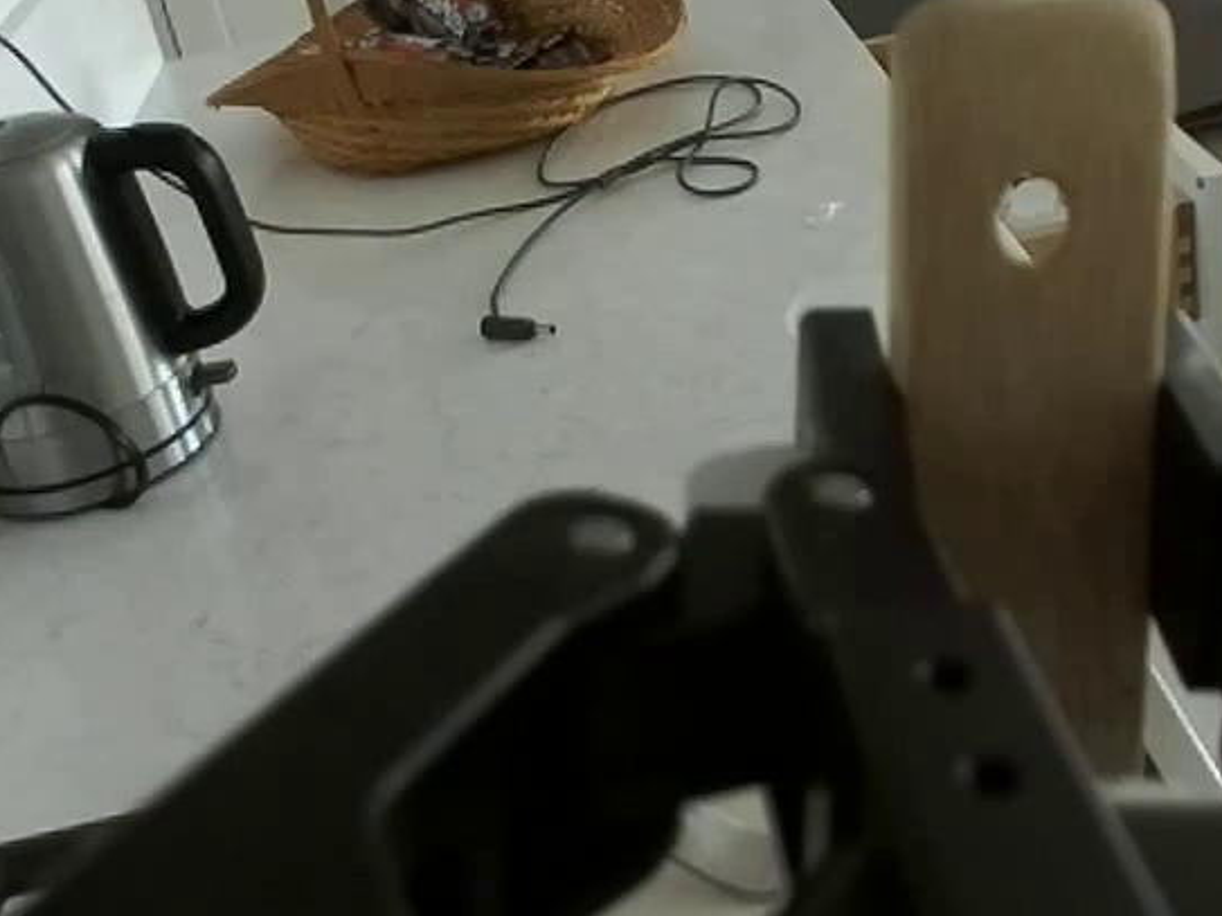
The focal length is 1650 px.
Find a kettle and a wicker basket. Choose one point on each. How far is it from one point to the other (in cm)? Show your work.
Kettle: pixel (50, 307), depth ≈ 84.0 cm
Wicker basket: pixel (390, 115), depth ≈ 118.8 cm
Offset across the image ≈ 16.4 cm
Depth offset = 118.8 − 84.0 = 34.8 cm
Total distance = √(offset across the image² + depth offset²) = √(16.4² + 34.8²) = 38.5 cm
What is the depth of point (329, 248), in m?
1.125
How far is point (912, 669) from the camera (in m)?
0.097
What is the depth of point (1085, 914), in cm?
7.6
